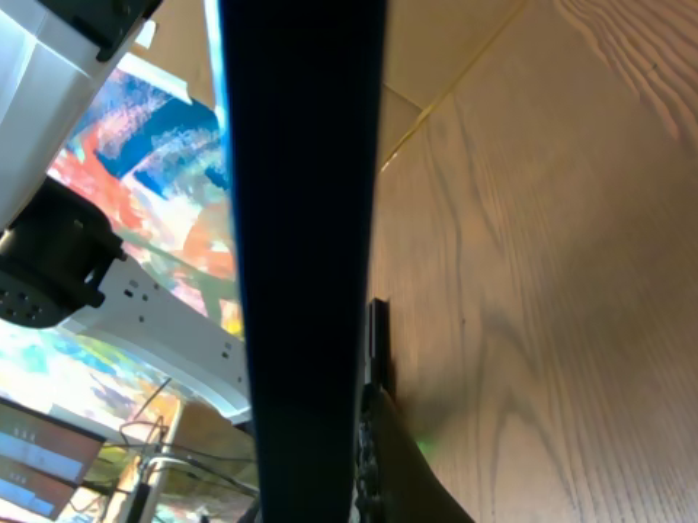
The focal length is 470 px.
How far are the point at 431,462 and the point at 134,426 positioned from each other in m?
1.635

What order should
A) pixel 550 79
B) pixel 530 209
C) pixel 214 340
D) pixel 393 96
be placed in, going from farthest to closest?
pixel 393 96, pixel 550 79, pixel 530 209, pixel 214 340

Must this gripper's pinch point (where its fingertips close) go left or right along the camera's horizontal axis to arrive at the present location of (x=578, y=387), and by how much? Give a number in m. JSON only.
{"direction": "right", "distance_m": 0.176}

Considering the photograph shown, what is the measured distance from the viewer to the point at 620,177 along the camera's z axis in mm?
415

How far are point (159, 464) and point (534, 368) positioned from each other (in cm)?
141.5

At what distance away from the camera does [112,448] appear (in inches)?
69.08

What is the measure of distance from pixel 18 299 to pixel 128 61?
656mm

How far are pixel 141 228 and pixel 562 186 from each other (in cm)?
94.3

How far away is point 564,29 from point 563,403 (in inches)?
18.61

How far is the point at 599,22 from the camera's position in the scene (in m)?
0.538

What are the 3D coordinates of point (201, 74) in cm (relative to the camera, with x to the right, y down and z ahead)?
(-26.6, -33.6, 83.5)

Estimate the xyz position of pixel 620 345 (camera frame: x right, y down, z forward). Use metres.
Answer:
(0.196, 0.061, 0.347)

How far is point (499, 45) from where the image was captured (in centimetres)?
73.4

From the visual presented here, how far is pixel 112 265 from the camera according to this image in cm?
36.9

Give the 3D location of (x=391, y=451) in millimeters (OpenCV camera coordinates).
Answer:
(6, 28, 70)

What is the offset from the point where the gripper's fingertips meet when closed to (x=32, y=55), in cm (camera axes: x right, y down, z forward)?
(-15.8, -14.0, 13.8)

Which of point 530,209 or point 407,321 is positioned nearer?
point 530,209

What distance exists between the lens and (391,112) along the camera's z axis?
2.861 feet

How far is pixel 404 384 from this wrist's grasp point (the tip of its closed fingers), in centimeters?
48.3

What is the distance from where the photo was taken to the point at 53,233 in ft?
1.114

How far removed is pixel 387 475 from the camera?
0.064m

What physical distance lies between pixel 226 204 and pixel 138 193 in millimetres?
196

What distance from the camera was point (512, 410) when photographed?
0.405 metres

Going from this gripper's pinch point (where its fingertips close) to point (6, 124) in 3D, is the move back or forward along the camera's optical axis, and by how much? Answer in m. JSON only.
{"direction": "forward", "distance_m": 0.162}

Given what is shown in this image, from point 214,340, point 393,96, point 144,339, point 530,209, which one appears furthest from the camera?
point 393,96

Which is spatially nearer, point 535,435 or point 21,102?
point 21,102
